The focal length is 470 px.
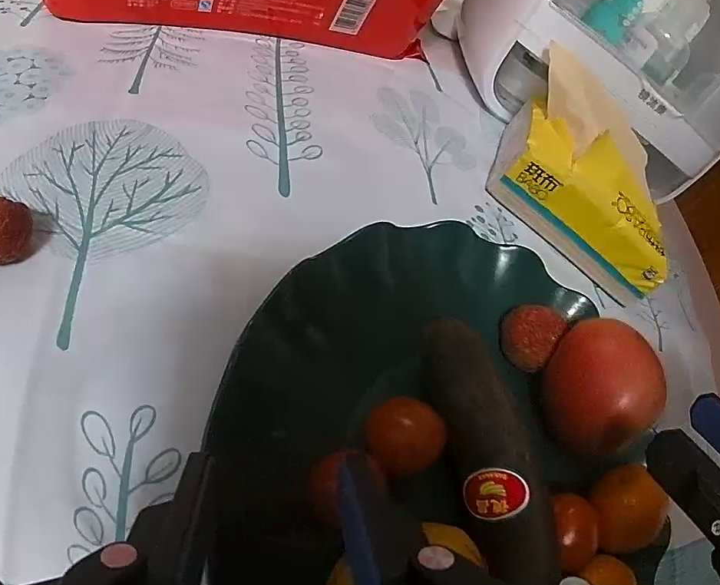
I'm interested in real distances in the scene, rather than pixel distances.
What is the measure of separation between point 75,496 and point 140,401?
42 mm

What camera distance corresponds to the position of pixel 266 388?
0.15 metres

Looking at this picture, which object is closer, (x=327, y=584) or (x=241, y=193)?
(x=327, y=584)

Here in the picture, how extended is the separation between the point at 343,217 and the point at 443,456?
0.12 meters

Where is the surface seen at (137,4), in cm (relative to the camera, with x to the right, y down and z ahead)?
(-13.4, -19.8, 24.6)

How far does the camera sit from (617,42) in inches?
12.46

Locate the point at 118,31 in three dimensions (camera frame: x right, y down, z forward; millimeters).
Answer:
(-149, -182, 252)

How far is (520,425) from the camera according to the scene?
0.17m

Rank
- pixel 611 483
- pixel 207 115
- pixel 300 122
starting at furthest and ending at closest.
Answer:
pixel 300 122
pixel 207 115
pixel 611 483

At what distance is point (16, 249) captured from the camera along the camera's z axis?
0.14 meters

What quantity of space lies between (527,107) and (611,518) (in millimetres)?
273

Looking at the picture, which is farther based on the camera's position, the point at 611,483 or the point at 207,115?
the point at 207,115

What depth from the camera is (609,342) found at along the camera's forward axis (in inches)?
7.36

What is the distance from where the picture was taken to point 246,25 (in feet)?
0.95

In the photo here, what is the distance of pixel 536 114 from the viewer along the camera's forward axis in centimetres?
29.5

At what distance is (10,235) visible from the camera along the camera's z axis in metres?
0.14

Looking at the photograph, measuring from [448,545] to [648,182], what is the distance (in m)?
0.43
